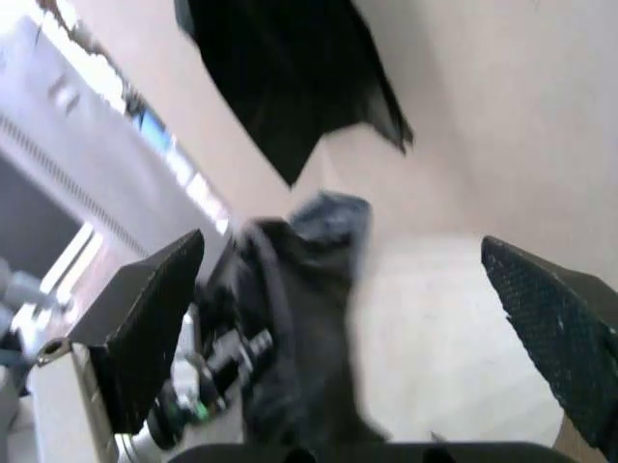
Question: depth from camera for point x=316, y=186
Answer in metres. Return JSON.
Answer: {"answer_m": 0.646}

